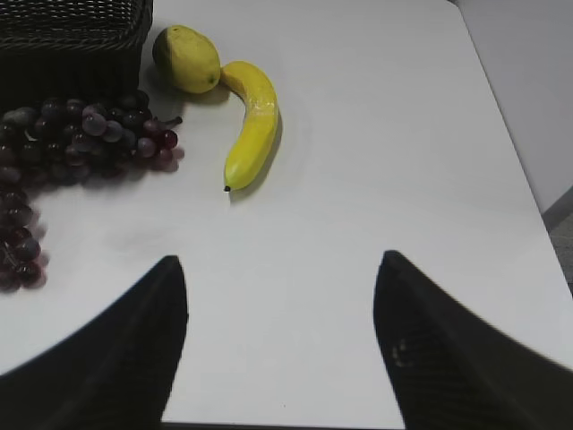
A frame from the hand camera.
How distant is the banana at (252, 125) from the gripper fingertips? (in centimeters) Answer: 32.7cm, roughly.
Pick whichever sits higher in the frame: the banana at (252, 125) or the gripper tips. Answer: The banana at (252, 125) is higher in the frame.
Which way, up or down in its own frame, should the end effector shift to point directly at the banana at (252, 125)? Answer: The gripper should go down.
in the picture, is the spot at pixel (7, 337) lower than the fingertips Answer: Yes.
